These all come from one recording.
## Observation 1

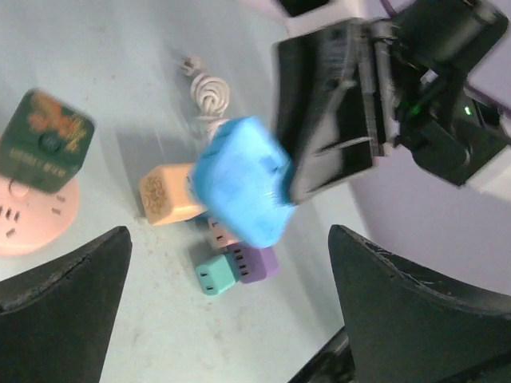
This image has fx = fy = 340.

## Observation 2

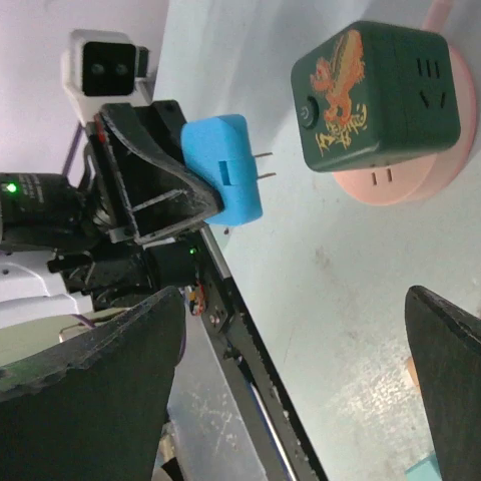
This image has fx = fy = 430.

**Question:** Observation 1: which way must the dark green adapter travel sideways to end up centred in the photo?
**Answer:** right

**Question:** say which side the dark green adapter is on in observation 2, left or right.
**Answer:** right

